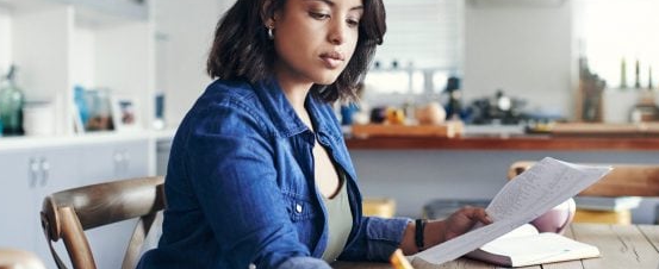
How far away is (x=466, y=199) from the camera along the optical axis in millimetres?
3384

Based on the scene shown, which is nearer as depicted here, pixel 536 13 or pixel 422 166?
pixel 422 166

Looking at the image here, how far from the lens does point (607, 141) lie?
3.20m

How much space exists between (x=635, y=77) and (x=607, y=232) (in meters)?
5.37

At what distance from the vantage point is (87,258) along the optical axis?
137cm

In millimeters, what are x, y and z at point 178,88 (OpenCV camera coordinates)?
(-1004, -304, 5771)

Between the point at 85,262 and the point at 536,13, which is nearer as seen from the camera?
the point at 85,262

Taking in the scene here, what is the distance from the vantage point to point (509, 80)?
22.0 feet

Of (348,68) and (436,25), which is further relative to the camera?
(436,25)

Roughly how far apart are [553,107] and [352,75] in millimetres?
5284

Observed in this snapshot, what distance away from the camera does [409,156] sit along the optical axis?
11.3 ft

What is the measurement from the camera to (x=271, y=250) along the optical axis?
1006 millimetres

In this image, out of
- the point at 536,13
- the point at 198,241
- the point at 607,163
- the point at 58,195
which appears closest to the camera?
the point at 198,241

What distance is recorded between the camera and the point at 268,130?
4.00 feet

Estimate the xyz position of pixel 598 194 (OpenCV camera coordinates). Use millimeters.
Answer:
(665, 149, 2122)

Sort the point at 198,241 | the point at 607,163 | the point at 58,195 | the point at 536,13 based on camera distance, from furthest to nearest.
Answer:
the point at 536,13, the point at 607,163, the point at 58,195, the point at 198,241

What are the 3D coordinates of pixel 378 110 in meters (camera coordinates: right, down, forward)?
(0.21, -0.10, 3.70)

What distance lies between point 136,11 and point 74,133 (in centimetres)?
94

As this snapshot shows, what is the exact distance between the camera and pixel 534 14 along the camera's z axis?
6.63 metres

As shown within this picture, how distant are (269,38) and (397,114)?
7.05 feet

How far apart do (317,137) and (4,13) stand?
277cm

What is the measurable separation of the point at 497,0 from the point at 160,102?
8.99 feet

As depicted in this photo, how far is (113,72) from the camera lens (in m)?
4.59
